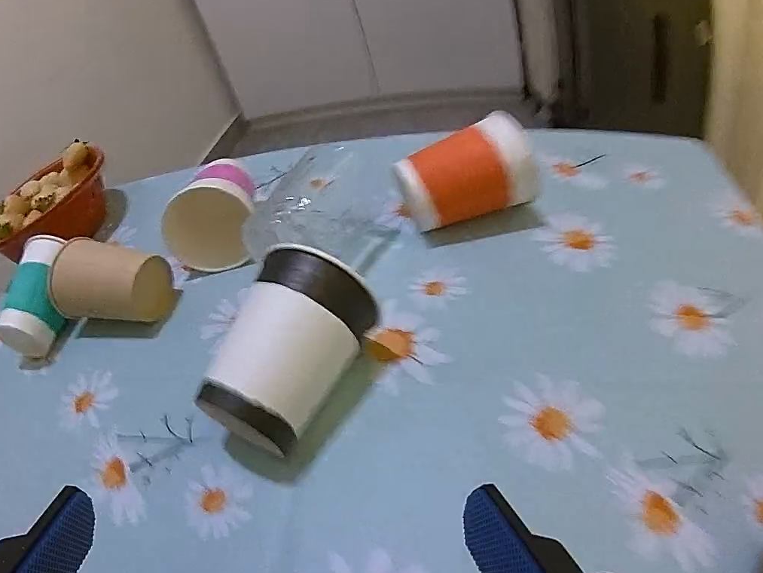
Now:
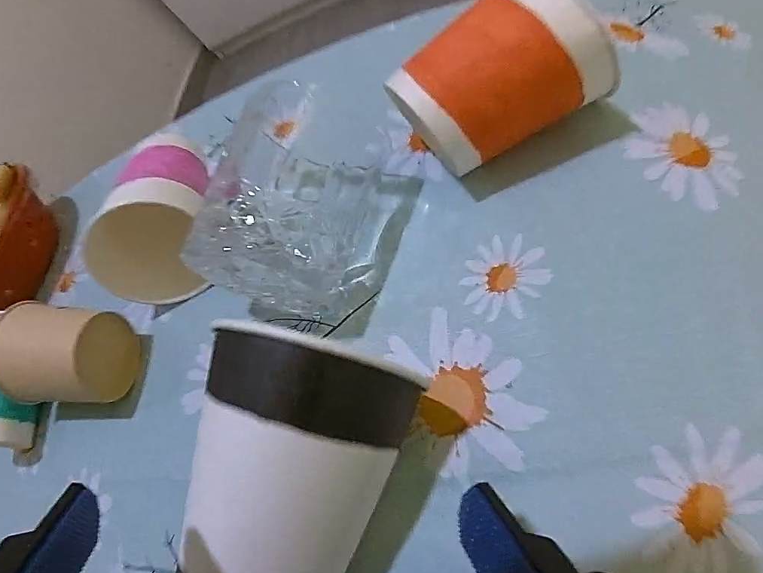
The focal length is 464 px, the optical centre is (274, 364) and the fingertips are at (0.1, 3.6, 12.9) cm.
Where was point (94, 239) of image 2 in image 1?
[172, 206]
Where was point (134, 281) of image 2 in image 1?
[188, 246]
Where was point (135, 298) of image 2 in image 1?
[183, 259]
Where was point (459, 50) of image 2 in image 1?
[442, 156]
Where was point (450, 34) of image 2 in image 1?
[439, 146]
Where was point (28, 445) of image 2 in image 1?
[43, 353]
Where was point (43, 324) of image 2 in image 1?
[109, 252]
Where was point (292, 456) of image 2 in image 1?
[307, 316]
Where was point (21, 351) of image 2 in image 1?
[84, 267]
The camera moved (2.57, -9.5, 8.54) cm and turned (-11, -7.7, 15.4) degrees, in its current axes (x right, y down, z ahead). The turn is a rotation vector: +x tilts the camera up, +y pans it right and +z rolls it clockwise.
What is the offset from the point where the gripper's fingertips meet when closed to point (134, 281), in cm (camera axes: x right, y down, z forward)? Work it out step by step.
Match in image 1: (188, 246)
Lens distortion: small
Without the rotation = (188, 246) rotated by (11, 7.7, -15.4) degrees = (206, 170)
Disparity in y = 170 − 281 = -111 px
Pixels from centre = 170 − 364 = -194 px
Depth = (focal length × move down − pixels from centre × move ahead) / disparity = (464 × (-9.5) − (-194) × 8.54) / (-111) = (-4408 − (-1656.76)) / (-111) = -2751.24 / (-111) = 24.8 cm
Right of the camera ≈ -7.9 cm
Down from the camera ≈ -4.6 cm
From the fingertips = (right, down, depth) − fingertips = (-7.9, -4.6, 24.8) − (0.1, 3.6, 12.9) = (-8.0, -8.2, 11.9) cm
Between the fingers? no
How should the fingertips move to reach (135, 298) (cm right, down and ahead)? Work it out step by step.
Match in image 1: (183, 259)
Lens distortion: small
Without the rotation = (183, 259) rotated by (11, 7.7, -15.4) degrees = (205, 186)
Disparity in y = 186 − 298 = -112 px
Pixels from centre = 186 − 364 = -178 px
Depth = (focal length × move down − pixels from centre × move ahead) / disparity = (464 × (-9.5) − (-178) × 8.54) / (-112) = (-4408 − (-1520.12)) / (-112) = -2887.88 / (-112) = 25.8 cm
Right of the camera ≈ -8.0 cm
Down from the camera ≈ -3.8 cm
From the fingertips = (right, down, depth) − fingertips = (-8.0, -3.8, 25.8) − (0.1, 3.6, 12.9) = (-8.1, -7.4, 12.9) cm
Between the fingers? no
